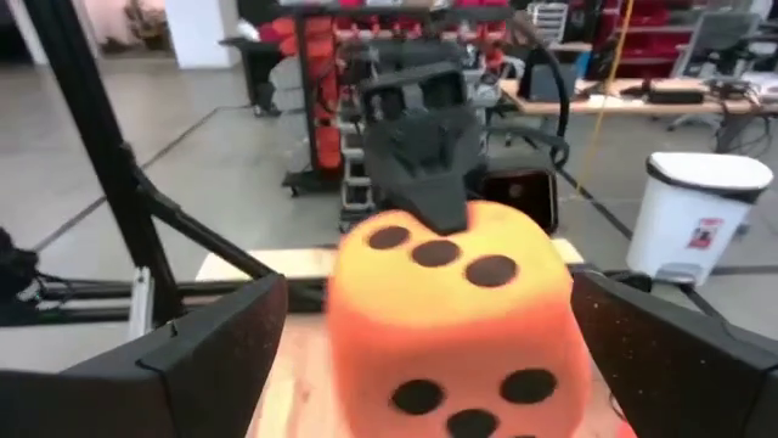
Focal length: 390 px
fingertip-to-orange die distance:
2.7 cm
